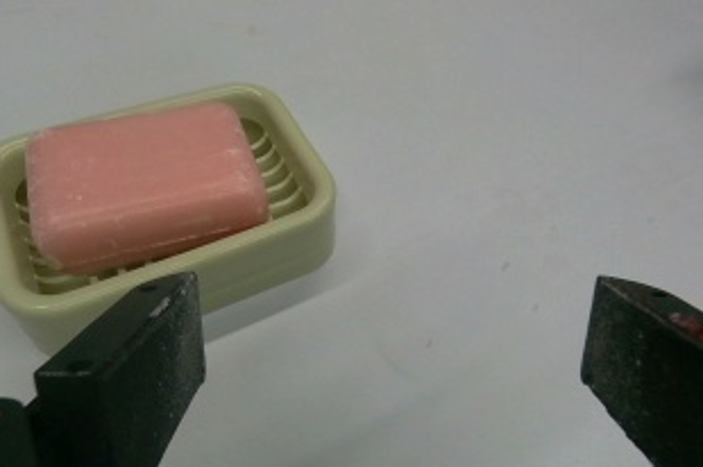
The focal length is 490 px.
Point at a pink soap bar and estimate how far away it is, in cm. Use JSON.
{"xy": [146, 187], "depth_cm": 16.5}
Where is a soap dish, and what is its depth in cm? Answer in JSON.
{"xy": [55, 300], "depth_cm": 15.4}
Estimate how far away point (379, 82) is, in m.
0.28
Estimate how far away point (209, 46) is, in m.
0.28
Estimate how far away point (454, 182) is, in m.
0.24
